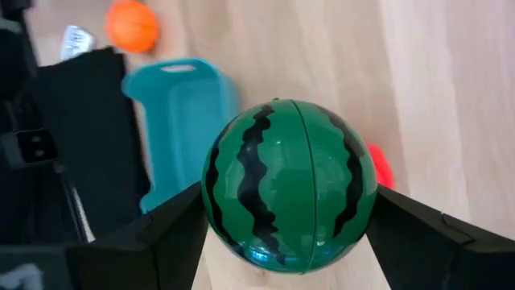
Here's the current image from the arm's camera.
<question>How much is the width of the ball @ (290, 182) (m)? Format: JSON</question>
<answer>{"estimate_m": 0.051}</answer>
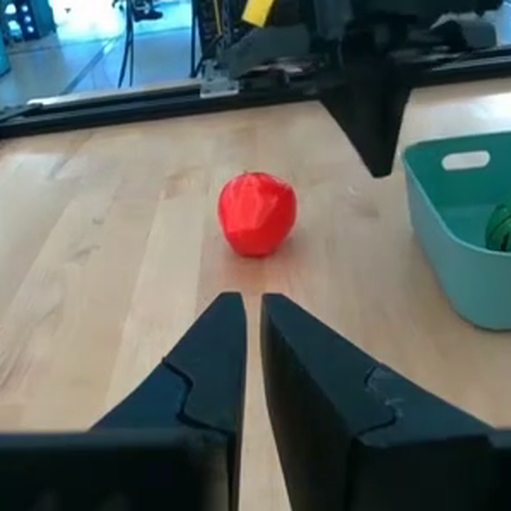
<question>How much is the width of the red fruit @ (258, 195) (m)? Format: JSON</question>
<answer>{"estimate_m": 0.056}</answer>
